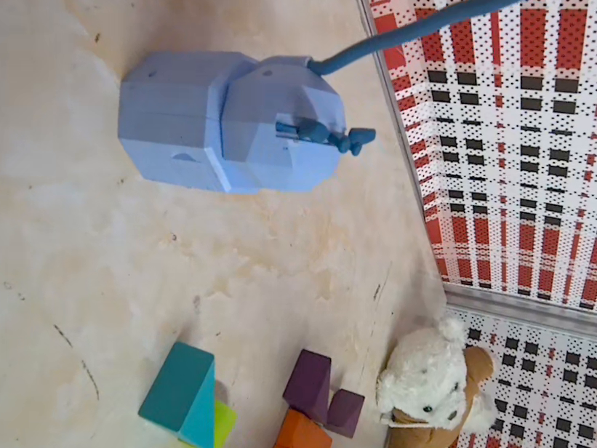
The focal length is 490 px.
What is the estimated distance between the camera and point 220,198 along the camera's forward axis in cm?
30.1

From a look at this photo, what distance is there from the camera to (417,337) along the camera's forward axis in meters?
0.628

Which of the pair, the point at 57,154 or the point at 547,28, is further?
the point at 547,28

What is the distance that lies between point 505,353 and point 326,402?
1.981 feet

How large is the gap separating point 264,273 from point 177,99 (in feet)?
0.550

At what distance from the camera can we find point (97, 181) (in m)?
0.225

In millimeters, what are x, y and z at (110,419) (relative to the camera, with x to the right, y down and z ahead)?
(-94, 92, 249)

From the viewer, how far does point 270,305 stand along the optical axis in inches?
14.50

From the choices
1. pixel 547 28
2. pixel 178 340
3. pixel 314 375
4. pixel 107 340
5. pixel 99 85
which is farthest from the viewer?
pixel 547 28

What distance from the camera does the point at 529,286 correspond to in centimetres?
85.3

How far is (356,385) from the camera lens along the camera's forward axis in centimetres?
55.4

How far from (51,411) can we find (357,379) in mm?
391

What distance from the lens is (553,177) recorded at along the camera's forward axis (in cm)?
61.4

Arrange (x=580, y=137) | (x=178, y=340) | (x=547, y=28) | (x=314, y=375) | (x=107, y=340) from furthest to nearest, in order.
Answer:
(x=580, y=137)
(x=547, y=28)
(x=314, y=375)
(x=178, y=340)
(x=107, y=340)

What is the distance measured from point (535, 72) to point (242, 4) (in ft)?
1.117

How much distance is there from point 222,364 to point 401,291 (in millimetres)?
385

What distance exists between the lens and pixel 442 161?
682 mm

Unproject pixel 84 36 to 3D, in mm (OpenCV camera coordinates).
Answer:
(-89, -73, 211)

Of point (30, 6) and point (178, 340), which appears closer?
point (30, 6)

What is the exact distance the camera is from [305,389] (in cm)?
40.2

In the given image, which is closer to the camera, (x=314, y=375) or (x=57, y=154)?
(x=57, y=154)

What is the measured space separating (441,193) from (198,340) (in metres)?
0.533

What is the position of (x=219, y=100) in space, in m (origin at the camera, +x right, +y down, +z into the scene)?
(-0.032, -0.048, 0.206)
